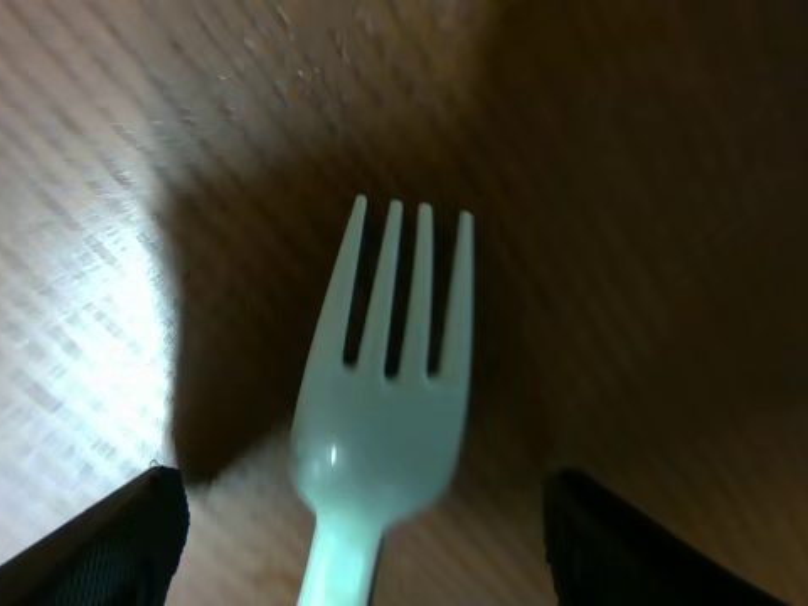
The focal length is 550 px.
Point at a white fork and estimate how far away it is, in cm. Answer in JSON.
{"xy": [376, 426], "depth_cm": 8.2}
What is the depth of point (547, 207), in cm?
8.1
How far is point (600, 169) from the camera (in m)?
0.079
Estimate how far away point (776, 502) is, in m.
0.105
